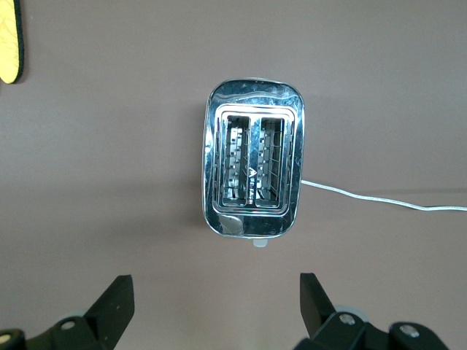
The toaster at pixel (253, 171) lies roughly 29.1 cm from the fingertips.
